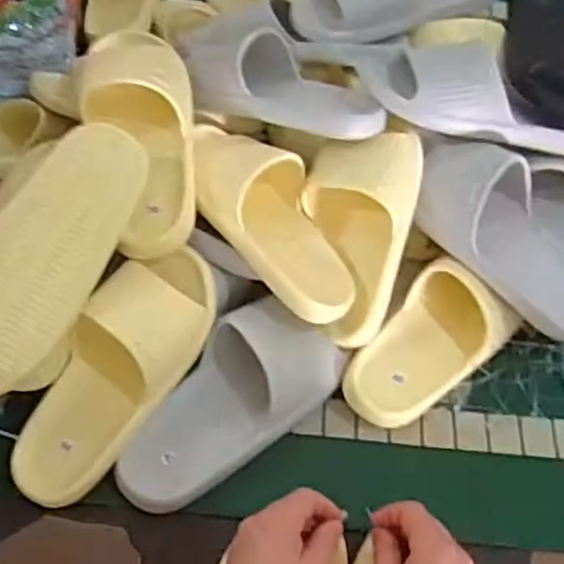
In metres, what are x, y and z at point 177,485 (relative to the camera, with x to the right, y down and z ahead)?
(-0.091, 0.177, 0.610)

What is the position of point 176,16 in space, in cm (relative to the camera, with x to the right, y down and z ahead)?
(-13.9, -34.9, 92.1)

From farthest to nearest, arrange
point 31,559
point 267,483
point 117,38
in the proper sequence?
point 117,38 → point 267,483 → point 31,559

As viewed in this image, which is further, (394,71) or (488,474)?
(394,71)

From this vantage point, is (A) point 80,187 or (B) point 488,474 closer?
(A) point 80,187

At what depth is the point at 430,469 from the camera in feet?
2.184

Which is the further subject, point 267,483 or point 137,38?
point 137,38

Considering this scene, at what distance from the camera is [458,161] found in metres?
0.695

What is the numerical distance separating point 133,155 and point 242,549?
34.3 cm

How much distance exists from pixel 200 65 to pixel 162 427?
0.447m

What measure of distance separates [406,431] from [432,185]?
0.804 ft

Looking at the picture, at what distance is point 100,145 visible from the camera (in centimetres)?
61.3

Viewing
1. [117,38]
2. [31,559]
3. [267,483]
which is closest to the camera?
[31,559]

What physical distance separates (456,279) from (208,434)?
28.1 cm

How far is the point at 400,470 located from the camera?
0.663 m

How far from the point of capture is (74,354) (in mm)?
625

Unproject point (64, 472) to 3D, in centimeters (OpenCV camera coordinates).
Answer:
(-18.8, 16.4, 60.3)

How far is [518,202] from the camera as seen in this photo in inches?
27.70

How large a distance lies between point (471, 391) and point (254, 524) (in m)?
0.276

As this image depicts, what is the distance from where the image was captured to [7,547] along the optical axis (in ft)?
1.922

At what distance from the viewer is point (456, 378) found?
0.685 metres

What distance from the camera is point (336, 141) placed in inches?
27.75

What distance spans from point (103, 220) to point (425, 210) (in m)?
0.323
